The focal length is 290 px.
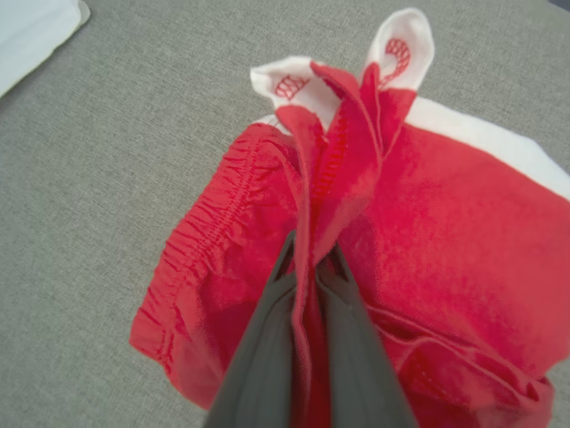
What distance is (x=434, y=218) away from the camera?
0.414 feet

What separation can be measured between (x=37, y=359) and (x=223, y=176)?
0.15 meters

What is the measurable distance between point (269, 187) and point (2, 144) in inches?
7.13

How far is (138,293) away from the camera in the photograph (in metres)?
0.15

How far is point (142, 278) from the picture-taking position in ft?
0.51

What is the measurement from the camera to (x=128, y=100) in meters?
0.17

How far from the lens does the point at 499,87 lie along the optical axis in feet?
0.50

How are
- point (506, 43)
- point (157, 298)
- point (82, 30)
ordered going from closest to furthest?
point (157, 298)
point (506, 43)
point (82, 30)

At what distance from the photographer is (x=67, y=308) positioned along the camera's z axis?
160 mm

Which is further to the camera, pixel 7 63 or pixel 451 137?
pixel 7 63

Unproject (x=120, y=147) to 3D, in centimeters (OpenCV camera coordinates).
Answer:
(-9.2, -3.7, 16.7)

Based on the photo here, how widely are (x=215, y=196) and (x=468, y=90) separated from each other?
0.15 m

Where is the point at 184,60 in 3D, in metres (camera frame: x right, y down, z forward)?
(-0.058, -0.089, 0.171)

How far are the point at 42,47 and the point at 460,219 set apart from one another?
252mm

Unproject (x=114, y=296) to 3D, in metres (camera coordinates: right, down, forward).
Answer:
(-0.090, 0.043, 0.157)

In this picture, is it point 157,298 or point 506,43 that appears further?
point 506,43

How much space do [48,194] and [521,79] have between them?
27.4 centimetres

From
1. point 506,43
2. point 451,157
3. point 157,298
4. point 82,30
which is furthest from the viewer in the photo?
point 82,30

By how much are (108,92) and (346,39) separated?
0.14 meters

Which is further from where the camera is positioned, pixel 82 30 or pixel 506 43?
pixel 82 30

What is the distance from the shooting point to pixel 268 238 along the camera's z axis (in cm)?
11.0

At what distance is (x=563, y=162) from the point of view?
143 millimetres

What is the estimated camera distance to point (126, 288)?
0.16 meters
